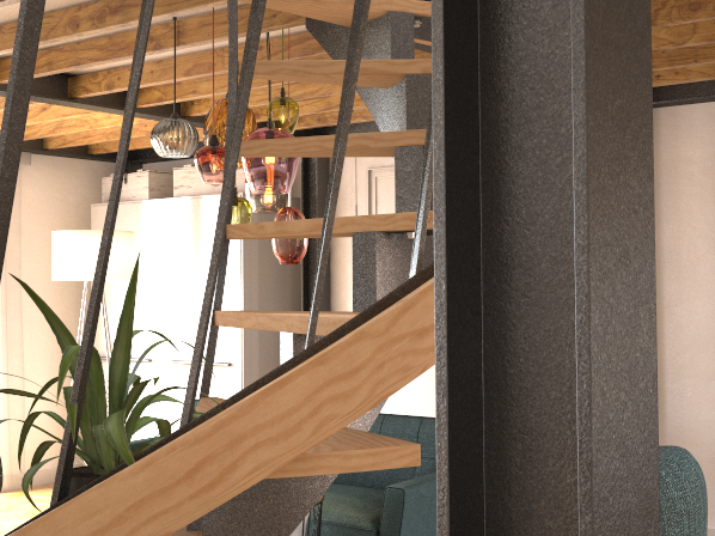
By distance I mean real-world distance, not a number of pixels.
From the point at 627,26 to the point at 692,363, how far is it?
16.7 ft

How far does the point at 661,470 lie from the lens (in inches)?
102

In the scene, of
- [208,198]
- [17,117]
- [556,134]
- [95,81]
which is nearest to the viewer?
[556,134]

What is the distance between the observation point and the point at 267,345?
7.00 m

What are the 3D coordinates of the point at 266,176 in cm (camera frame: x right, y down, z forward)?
(-35, -35, 403)

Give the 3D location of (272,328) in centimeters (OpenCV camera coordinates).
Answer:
(-20, 14, 245)

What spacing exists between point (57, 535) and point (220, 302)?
43.8 inches

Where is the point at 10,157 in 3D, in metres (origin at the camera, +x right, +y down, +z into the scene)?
(-0.61, -0.19, 1.87)

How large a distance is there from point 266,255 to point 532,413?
20.3ft

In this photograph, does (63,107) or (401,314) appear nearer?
(401,314)

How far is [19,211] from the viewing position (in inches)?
295

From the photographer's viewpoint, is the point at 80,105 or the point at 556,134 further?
the point at 80,105

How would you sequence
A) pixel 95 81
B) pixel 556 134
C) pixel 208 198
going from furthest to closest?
pixel 208 198 > pixel 95 81 > pixel 556 134

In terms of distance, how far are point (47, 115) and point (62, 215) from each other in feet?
5.50

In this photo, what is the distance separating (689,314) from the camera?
222 inches

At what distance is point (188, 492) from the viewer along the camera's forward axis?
1.79 metres

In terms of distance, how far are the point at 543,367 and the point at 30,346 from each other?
717 cm

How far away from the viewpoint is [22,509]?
22.3 feet

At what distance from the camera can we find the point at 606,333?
0.81 metres

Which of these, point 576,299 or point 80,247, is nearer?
point 576,299

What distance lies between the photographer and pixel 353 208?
6.98 metres

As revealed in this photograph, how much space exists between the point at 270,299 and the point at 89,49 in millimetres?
2706

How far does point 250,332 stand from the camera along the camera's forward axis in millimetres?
6879
